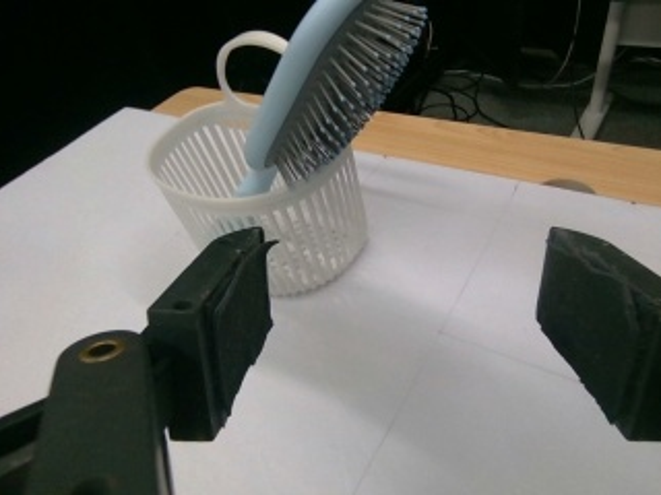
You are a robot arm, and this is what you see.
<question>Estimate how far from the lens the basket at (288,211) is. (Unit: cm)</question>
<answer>25.2</answer>
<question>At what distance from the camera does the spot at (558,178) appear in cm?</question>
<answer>35.5</answer>
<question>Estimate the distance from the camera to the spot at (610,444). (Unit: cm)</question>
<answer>19.7</answer>
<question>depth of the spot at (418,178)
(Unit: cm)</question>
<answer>36.6</answer>
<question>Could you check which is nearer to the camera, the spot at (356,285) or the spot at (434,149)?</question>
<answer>spot at (356,285)</answer>
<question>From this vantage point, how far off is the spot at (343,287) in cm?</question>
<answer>30.2</answer>
